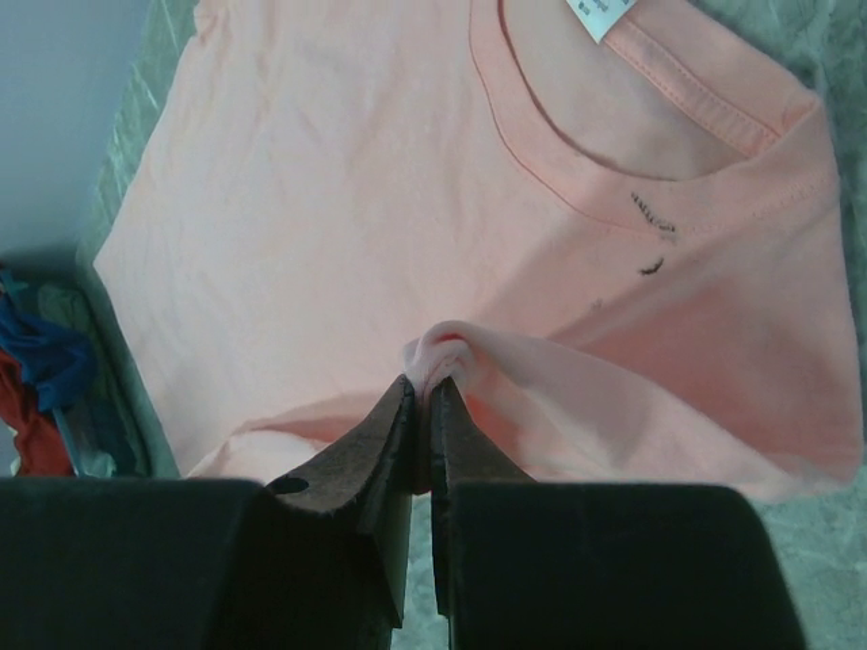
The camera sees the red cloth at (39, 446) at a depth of 0.638 m.
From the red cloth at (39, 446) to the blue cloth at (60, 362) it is 0.115 m.
